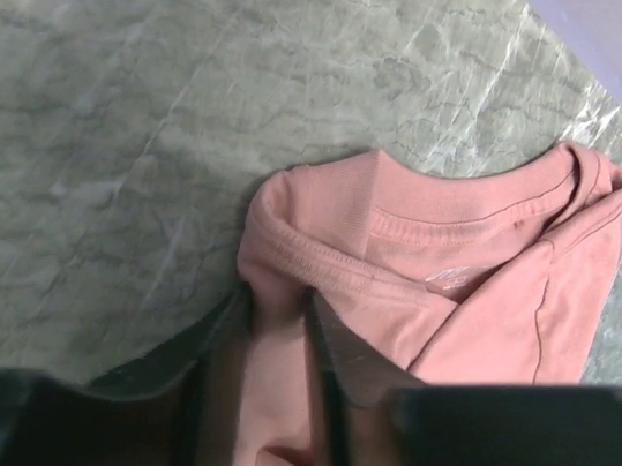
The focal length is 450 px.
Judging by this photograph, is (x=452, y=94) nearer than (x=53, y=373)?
No

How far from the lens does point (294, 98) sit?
5.59 inches

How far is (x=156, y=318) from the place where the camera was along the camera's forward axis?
13.7 centimetres

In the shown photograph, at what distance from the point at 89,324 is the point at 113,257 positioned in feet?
0.07

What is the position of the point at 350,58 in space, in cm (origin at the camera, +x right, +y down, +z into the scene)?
(1.3, -5.7, 14.9)

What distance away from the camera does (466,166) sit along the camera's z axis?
198mm

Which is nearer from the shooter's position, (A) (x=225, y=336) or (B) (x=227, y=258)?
(A) (x=225, y=336)

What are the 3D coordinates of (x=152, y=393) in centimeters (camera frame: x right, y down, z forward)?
(-2.3, 2.3, 6.4)

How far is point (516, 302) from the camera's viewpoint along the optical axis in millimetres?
234

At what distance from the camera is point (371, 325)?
0.18 metres

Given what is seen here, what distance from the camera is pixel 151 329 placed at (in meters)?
0.14

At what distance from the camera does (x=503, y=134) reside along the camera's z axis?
20.5 centimetres

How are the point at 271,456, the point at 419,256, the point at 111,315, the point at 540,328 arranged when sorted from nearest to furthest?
1. the point at 111,315
2. the point at 271,456
3. the point at 419,256
4. the point at 540,328

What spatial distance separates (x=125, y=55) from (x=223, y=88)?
0.03m

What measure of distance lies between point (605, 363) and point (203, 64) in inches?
15.44

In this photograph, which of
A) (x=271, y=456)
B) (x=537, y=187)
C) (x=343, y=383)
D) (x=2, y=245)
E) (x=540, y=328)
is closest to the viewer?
(x=343, y=383)

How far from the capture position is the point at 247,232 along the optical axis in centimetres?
14.3

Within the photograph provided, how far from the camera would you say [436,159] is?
0.19 m

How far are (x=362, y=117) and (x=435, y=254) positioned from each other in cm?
7.0

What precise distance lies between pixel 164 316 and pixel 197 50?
7.9 cm

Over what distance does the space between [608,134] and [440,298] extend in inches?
5.86

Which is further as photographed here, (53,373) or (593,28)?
(593,28)

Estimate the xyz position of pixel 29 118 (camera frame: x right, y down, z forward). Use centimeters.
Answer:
(-6.7, -2.7, 10.4)
